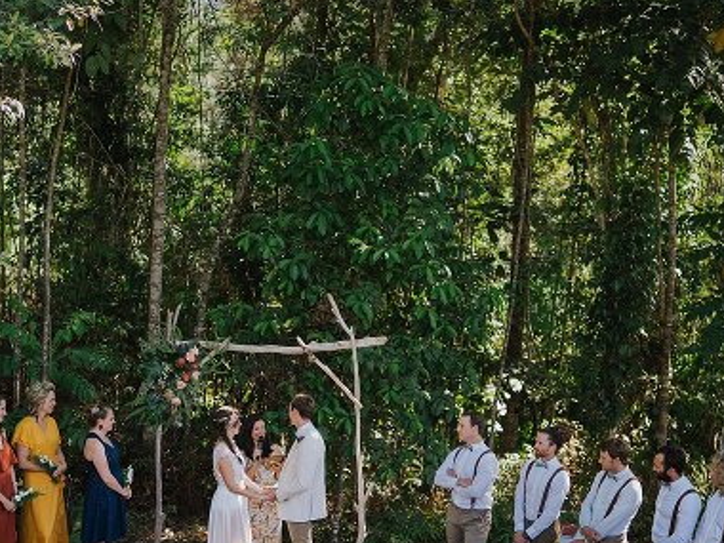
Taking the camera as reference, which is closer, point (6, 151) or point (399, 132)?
point (399, 132)

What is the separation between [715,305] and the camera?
32.5 feet

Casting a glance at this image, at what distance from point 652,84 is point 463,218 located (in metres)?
3.09

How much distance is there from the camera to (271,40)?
1224cm

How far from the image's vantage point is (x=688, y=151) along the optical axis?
11.3 m

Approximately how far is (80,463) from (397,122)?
4.07 metres

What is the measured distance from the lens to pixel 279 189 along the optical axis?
38.6ft

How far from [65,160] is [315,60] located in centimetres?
253

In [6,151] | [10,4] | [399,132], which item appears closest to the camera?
[10,4]

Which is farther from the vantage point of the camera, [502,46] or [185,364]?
[502,46]

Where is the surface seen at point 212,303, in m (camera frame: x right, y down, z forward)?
(-1.38, 0.30, 12.31)

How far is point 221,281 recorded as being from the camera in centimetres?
1228

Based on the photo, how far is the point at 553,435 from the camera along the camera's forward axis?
8.51 meters

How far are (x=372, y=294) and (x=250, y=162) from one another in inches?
74.0

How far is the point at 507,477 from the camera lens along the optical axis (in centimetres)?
1255

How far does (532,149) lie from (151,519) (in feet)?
15.8

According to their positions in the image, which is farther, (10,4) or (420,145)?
(420,145)

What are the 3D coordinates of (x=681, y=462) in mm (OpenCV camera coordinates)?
(1910, 1144, 8101)

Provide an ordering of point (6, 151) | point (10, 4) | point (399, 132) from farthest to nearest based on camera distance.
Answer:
point (6, 151), point (399, 132), point (10, 4)

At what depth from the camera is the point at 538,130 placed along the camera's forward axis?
42.9ft

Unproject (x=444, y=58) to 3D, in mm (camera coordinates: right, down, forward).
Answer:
(780, -2019, 12922)

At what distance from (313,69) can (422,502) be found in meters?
4.06

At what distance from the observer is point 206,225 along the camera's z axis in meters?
12.4
